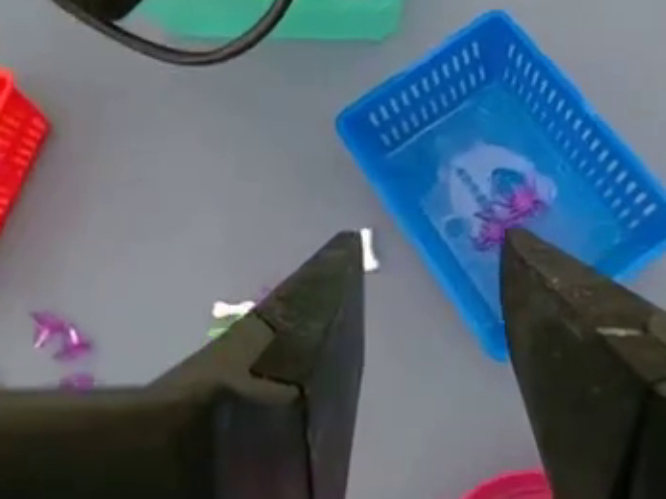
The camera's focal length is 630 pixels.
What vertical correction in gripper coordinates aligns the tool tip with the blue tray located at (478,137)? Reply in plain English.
The TCP, moving up or down in the gripper's own frame to center on the blue tray located at (478,137), needs to go 6.7 cm down.

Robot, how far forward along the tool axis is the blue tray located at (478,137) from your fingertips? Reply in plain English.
The forward offset of the blue tray located at (478,137) from the gripper's fingertips along the approach axis is 26.4 cm.

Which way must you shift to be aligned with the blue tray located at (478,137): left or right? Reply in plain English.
Horizontally, the blue tray located at (478,137) is offset from the gripper to the right.

